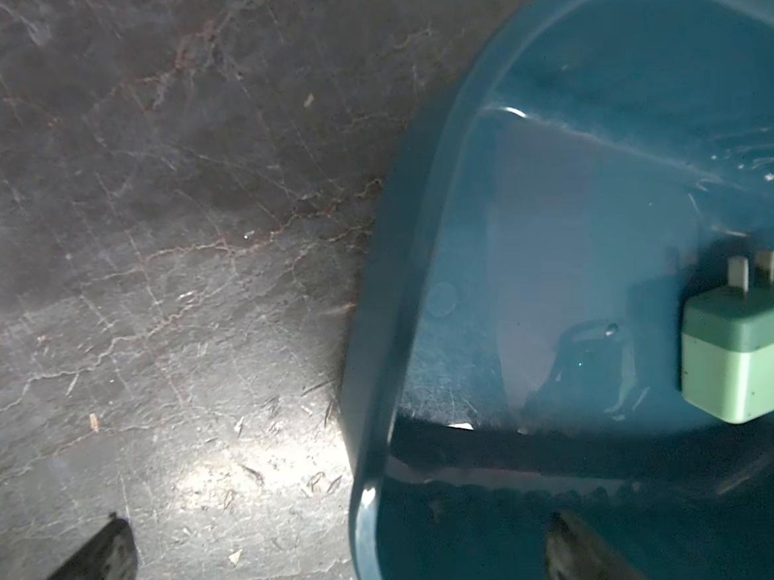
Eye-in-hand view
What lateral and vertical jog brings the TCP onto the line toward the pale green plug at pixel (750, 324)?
Right by 15.7 cm / up by 0.7 cm.

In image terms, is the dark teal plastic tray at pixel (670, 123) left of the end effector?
No.

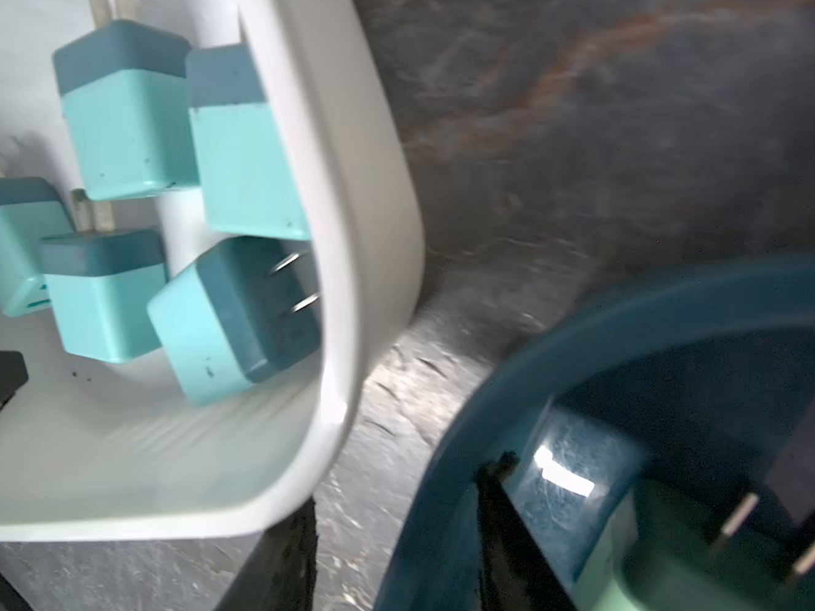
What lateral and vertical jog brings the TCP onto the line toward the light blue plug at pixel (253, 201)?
Left by 3.7 cm / up by 5.9 cm.

